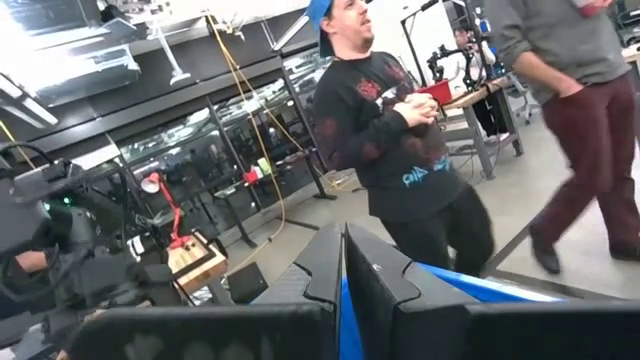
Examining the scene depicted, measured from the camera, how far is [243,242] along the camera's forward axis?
4.787m

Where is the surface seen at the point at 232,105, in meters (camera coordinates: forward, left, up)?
(5.102, 1.347, 1.126)

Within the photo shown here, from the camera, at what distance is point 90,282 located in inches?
14.61

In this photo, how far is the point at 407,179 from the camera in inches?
44.56

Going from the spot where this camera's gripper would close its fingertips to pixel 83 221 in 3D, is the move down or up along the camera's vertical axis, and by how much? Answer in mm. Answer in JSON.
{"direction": "down", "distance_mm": 35}

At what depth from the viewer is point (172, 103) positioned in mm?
4830

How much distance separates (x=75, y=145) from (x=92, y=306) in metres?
5.141

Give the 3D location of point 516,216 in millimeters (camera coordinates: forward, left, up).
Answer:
(2474, -1509, -297)

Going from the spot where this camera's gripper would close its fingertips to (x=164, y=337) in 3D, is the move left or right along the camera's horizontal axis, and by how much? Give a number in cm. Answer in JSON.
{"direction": "left", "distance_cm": 2.7}

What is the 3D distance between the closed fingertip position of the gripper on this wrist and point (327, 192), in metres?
5.169

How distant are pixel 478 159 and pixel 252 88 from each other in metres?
3.466

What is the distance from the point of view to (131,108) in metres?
4.658

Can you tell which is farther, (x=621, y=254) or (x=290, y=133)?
(x=290, y=133)

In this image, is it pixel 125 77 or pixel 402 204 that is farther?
pixel 125 77

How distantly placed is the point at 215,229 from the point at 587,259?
445.9 cm

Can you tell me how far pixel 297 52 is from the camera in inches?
214.03

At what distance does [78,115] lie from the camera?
4.452m

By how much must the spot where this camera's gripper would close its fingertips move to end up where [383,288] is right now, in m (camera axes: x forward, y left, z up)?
(-0.043, -0.003, -0.004)

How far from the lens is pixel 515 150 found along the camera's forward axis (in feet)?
11.498

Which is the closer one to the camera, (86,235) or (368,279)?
(368,279)

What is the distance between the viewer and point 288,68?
17.659ft

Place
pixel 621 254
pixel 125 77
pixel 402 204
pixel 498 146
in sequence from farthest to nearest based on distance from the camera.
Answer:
pixel 125 77
pixel 498 146
pixel 621 254
pixel 402 204

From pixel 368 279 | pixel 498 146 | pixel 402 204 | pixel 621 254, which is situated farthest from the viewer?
pixel 498 146

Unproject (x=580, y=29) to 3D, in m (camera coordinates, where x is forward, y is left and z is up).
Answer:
(1.314, -1.064, 0.601)

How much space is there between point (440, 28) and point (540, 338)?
14.893ft

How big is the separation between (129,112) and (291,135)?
2393mm

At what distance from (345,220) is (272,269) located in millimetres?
1031
